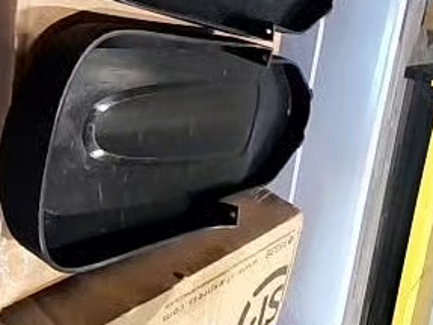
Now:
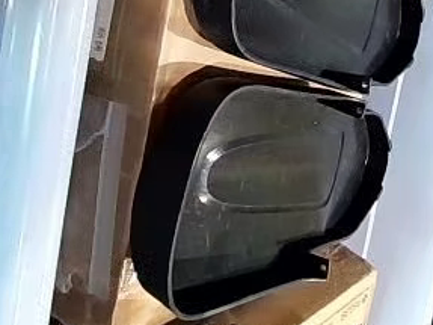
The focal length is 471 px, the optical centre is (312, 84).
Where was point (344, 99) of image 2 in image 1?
[251, 46]
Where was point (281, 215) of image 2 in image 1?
[187, 165]
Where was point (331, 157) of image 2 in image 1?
[241, 105]
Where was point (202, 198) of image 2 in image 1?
[92, 152]
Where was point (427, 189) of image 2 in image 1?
[350, 132]
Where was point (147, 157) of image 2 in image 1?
[14, 111]
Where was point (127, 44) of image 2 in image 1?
out of view
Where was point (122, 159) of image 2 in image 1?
out of view
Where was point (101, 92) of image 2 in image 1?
out of view
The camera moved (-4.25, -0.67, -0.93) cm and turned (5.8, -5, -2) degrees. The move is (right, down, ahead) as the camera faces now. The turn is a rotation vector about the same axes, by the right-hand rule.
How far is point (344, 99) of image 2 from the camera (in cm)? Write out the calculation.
Match in image 1: (251, 46)
Lens distortion: small
Without the rotation = (251, 46) rotated by (-5.8, 5, 2) degrees = (293, 93)
Shift in x = 293 − 344 = -51 px
Pixels from centre = 293 − 312 = -19 px
Depth = (focal length × move right − pixels from centre × move ahead) / shift = (471 × (-4.25) − (-19) × (-0.93)) / (-51) = (-2001.75 − 17.67) / (-51) = -2019.42 / (-51) = 39.6 cm
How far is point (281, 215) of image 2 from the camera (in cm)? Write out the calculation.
Match in image 1: (187, 165)
Lens distortion: small
Without the rotation = (187, 165) rotated by (-5.8, 5, 2) degrees = (224, 209)
Shift in x = 224 − 281 = -57 px
Pixels from centre = 224 − 312 = -88 px
Depth = (focal length × move right − pixels from centre × move ahead) / shift = (471 × (-4.25) − (-88) × (-0.93)) / (-57) = (-2001.75 − 81.84) / (-57) = -2083.59 / (-57) = 36.6 cm
